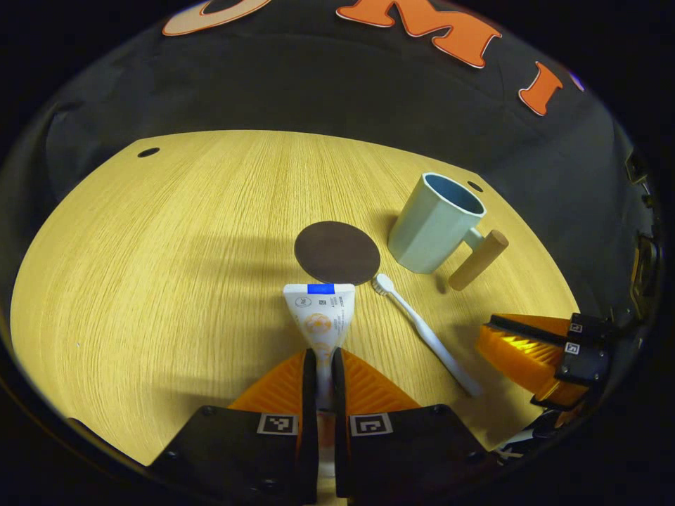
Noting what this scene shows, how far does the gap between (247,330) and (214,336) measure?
0.028 metres

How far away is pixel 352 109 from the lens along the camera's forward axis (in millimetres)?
402

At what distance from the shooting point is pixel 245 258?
0.204 meters

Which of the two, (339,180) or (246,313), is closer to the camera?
(246,313)

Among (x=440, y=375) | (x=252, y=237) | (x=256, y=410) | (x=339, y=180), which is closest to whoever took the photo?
(x=256, y=410)

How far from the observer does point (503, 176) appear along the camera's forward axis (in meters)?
0.575

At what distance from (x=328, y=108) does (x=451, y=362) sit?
0.537m

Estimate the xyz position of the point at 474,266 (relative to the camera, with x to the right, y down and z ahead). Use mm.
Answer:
(136, 13, 194)

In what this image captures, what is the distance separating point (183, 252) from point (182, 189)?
135 mm

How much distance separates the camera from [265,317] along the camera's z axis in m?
0.171

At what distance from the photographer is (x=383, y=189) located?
0.357 m

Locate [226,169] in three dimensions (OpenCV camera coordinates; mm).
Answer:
(-173, -151, 301)

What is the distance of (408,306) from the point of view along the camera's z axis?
20.4cm

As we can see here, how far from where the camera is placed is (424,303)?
22.0cm

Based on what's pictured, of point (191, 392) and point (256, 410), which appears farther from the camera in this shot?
point (191, 392)

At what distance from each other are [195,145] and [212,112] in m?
0.099

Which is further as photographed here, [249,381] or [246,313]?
[246,313]

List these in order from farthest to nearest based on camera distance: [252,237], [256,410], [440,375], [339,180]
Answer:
[339,180] → [252,237] → [440,375] → [256,410]

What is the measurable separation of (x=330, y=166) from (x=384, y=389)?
0.379m

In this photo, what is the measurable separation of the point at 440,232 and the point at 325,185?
0.633 feet

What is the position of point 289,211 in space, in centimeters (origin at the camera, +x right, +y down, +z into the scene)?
(-5.8, -5.7, 26.5)

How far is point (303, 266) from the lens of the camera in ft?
0.699

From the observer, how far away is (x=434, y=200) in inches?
7.25
